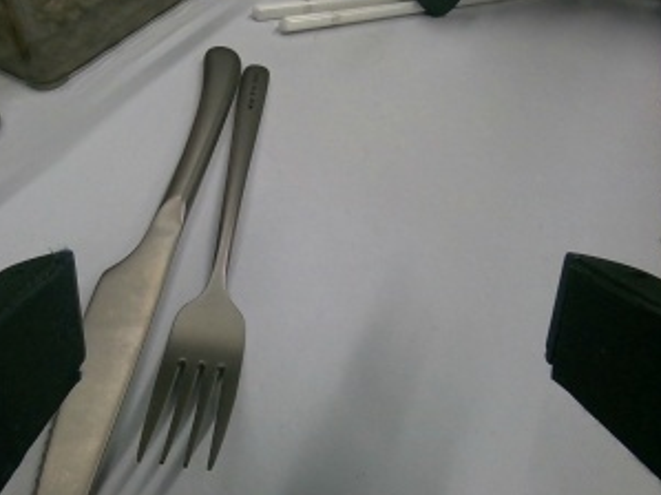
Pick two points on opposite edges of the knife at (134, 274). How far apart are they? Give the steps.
Real span ≈ 1.7 cm
Opposite edges: (114, 267), (161, 285)
Apparent span = sqrt((161 - 114)^2 + (285 - 267)^2) = 50 px
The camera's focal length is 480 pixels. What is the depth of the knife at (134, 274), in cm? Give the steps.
Depth = focal length * real span / apparent span = 480 * 1.7 / 50 = 16.3 cm
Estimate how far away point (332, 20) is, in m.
0.276
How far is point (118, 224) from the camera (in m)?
0.176
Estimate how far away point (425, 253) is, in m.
0.184
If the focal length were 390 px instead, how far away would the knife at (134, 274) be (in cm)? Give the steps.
Depth = focal length * real span / apparent span = 390 * 1.7 / 50 = 13.3 cm
